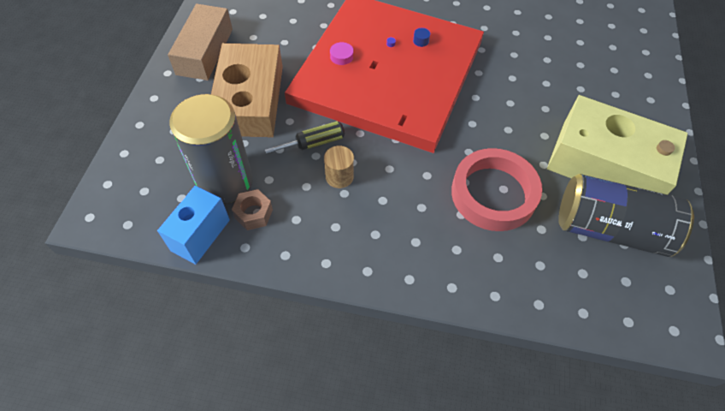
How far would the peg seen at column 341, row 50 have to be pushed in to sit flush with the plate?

0.4 inches.

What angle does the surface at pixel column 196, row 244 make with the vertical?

0 degrees.

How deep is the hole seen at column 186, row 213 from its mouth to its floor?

0.6 inches.

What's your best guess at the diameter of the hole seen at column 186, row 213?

0.7 inches.

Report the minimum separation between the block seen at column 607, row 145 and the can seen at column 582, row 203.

0.4 inches.

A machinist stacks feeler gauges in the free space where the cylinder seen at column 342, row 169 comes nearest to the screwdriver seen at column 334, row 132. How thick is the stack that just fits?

1.2 inches.

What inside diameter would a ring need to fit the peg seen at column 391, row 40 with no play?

0.5 inches.

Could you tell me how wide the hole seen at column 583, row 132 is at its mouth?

0.4 inches.

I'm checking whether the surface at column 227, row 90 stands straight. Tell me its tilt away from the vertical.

90 degrees.

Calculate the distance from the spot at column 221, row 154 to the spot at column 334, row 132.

6.3 inches.

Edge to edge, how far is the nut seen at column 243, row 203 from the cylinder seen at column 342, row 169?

2.9 inches.

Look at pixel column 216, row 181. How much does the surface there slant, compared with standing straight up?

0 degrees.

